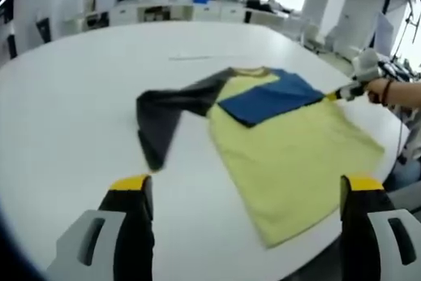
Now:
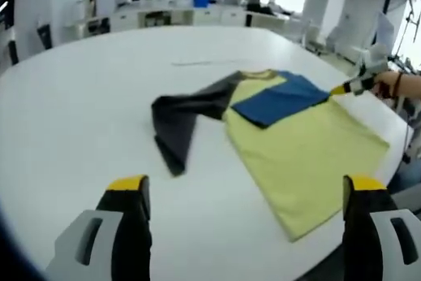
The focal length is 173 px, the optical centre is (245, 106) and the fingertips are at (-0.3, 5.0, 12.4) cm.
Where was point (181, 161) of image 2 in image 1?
[160, 157]
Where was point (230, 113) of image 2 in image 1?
[216, 110]
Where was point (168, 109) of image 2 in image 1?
[153, 104]
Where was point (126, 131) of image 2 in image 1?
[111, 127]
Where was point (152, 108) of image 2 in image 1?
[137, 102]
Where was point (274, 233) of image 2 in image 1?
[251, 238]
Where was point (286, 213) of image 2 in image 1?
[265, 218]
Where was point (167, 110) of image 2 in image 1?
[152, 104]
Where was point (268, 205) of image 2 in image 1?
[246, 209]
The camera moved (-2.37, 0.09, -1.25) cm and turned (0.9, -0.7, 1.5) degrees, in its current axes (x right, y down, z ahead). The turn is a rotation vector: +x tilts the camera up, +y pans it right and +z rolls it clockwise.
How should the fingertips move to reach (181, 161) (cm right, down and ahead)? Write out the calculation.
Same point in image 1: (160, 157)
Lens distortion: too large to triangulate
Depth by eye ≈ 24.4 cm
Right of the camera ≈ -9.8 cm
Down from the camera ≈ 8.5 cm
From the fingertips = (right, down, depth) - fingertips = (-9.8, 8.5, 24.4) - (-0.3, 5.0, 12.4) = (-9.5, 3.5, 12.0) cm
Between the fingers? no
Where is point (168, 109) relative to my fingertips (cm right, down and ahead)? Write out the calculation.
Same point in image 1: (153, 104)
Lens distortion: too large to triangulate
Depth by eye ≈ 32.3 cm
Right of the camera ≈ -15.4 cm
Down from the camera ≈ 0.6 cm
From the fingertips = (right, down, depth) - fingertips = (-15.4, 0.6, 32.3) - (-0.3, 5.0, 12.4) = (-15.1, -4.4, 19.9) cm
Between the fingers? no
